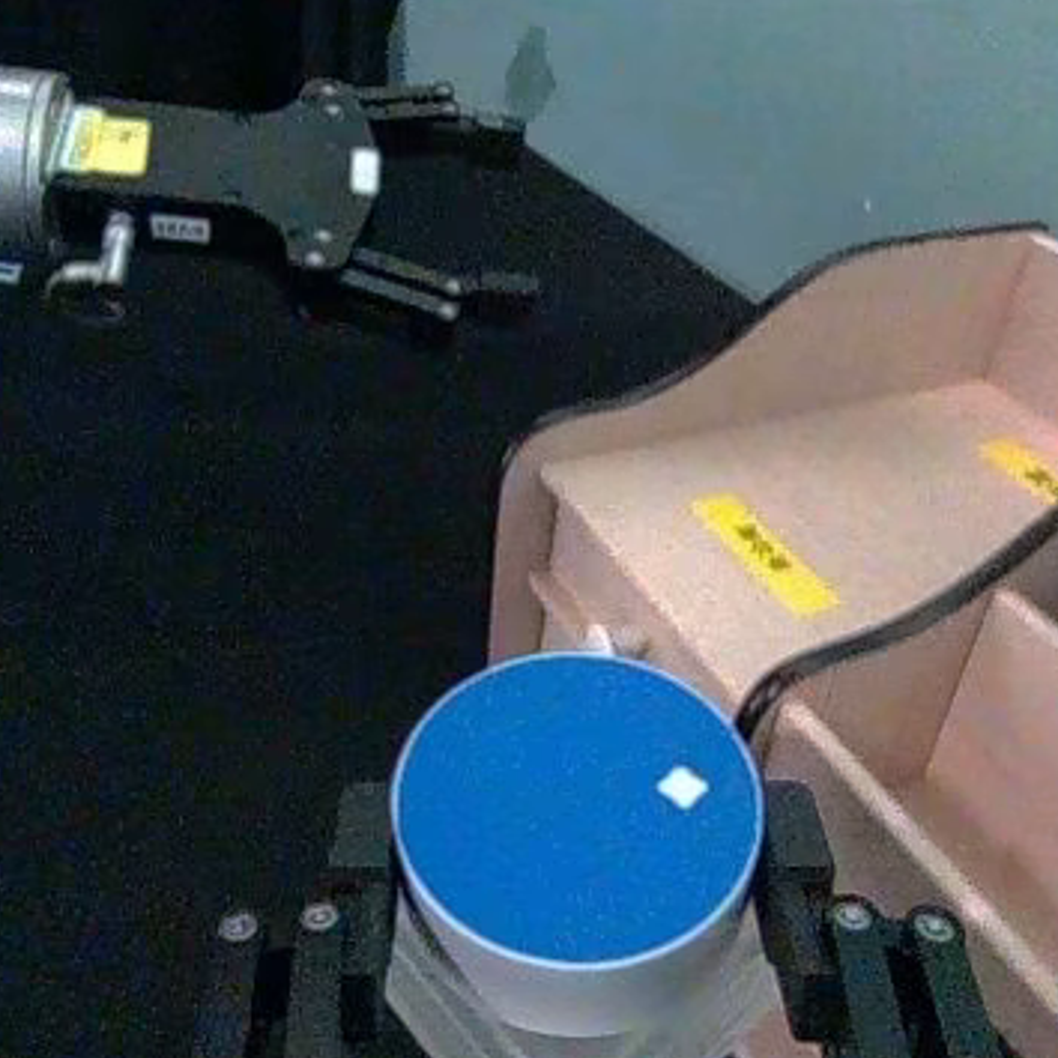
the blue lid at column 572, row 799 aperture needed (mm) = 47
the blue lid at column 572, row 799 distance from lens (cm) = 15.1
